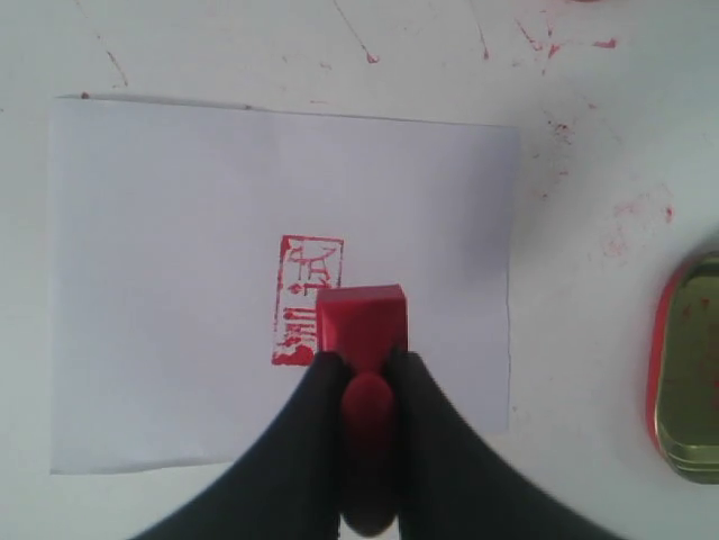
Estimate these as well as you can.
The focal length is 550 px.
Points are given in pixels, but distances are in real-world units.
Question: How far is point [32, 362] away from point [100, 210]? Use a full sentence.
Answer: Point [100, 210] lies at a distance from point [32, 362] of about 4.6 centimeters.

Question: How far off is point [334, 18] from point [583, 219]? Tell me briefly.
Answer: Point [583, 219] and point [334, 18] sit about 11.0 centimeters from each other.

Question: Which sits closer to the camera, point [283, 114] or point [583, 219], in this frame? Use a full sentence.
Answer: Looking at point [283, 114] and point [583, 219], the camera sits closer to point [283, 114].

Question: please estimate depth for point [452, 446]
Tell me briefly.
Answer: The camera sees point [452, 446] at a depth of 8.0 centimeters.

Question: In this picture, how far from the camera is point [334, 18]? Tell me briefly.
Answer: Measured from the camera, point [334, 18] is 17.3 centimeters away.

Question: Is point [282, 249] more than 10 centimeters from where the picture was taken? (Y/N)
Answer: Y

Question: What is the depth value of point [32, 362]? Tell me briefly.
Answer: The distance between the lens and point [32, 362] is 15.6 centimeters.

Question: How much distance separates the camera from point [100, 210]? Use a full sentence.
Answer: Relative to the camera, point [100, 210] sits at a depth of 15.9 centimeters.

